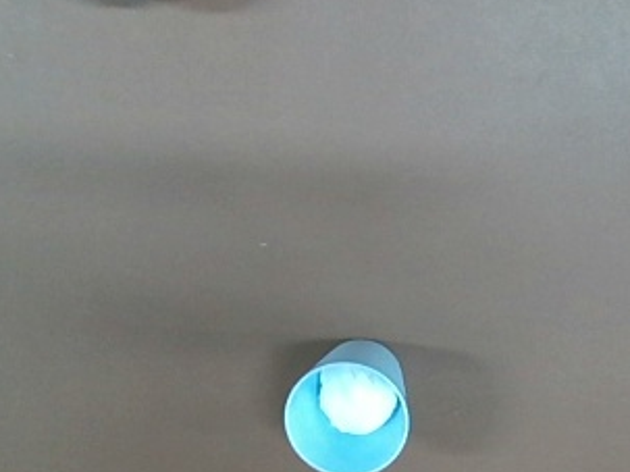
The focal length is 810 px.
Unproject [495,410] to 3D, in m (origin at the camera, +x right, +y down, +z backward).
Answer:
(0.128, 0.123, -0.551)

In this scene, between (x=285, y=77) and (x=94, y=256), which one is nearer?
(x=285, y=77)

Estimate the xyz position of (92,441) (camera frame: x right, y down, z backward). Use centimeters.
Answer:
(-16.5, 15.5, -61.5)

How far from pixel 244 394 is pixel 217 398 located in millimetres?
20

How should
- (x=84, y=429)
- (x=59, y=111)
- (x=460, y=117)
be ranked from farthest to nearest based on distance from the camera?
(x=84, y=429), (x=59, y=111), (x=460, y=117)

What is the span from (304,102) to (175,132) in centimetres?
8.9

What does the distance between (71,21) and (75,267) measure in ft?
0.536

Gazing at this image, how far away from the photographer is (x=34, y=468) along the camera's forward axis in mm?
628

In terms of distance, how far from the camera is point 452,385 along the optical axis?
0.554 m

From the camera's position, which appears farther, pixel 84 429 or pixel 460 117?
pixel 84 429

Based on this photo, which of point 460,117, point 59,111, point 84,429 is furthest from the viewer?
point 84,429

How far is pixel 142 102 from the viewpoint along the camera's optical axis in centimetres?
56.0

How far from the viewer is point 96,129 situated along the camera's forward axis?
0.569m

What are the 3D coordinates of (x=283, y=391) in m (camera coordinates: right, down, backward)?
(-0.022, 0.113, -0.579)

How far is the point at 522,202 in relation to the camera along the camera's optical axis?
0.522m

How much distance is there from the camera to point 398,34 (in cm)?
52.0

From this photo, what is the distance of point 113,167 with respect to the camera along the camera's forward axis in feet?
1.875

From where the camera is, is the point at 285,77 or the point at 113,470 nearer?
the point at 285,77

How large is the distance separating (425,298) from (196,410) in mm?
189

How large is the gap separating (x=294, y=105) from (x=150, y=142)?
3.97 inches

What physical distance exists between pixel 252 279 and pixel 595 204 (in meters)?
0.238

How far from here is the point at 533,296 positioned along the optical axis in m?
0.532

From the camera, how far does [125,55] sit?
1.826 feet
